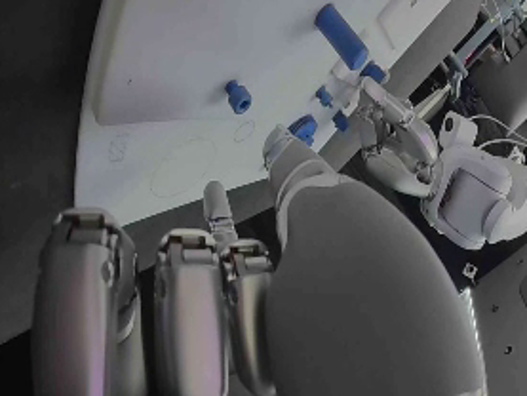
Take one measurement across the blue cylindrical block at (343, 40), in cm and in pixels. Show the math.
Physical size: about 3.9 cm
Endpoints: (319, 10), (362, 63)
Size in pixels = sqrt((362 - 319)^2 + (63 - 10)^2) = 68 px
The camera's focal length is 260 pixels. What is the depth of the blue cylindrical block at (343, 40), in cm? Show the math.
Distance from the camera = focal length * physical size / size in pixels = 260 * 3.9 / 68 = 14.9 cm
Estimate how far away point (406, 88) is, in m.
0.55
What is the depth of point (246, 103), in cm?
14.7
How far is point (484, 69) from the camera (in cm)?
122.3
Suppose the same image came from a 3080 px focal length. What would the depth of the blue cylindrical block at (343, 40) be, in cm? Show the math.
Distance from the camera = focal length * physical size / size in pixels = 3080 * 3.9 / 68 = 176.6 cm
